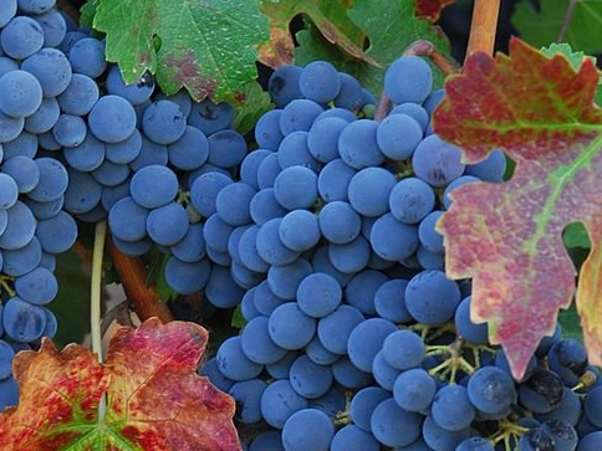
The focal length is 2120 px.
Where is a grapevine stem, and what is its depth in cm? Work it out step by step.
Pixel: (97, 288)
Edge pixels: (100, 221), (100, 362)
Apparent size = 362 - 221 = 141 px
Physical size ~ 3.8 cm
Depth = focal length * physical size / apparent size = 2120 * 3.8 / 141 = 57.1 cm
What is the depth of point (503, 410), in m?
0.53
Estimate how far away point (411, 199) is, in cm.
52.8
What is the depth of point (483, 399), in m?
0.52
